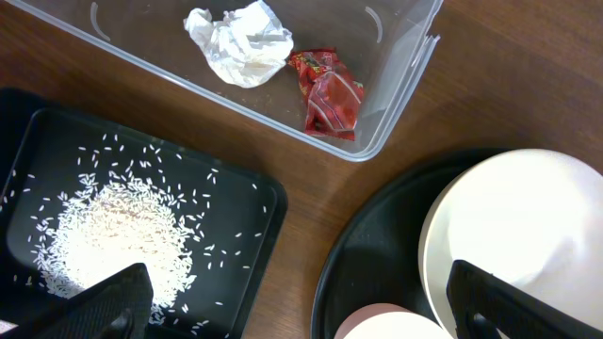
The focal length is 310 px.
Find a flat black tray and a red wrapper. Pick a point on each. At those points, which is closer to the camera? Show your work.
Flat black tray: at (52, 141), depth ≈ 29.0 cm
Red wrapper: at (329, 89), depth ≈ 25.8 cm
Comparison: 25.8 < 29.0
Closer to the camera: red wrapper
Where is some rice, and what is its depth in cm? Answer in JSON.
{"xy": [112, 231], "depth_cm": 29.4}
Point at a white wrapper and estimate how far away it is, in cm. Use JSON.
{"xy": [238, 42], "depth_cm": 27.7}
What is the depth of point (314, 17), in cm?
31.5
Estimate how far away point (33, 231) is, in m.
0.29
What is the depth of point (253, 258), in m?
0.31
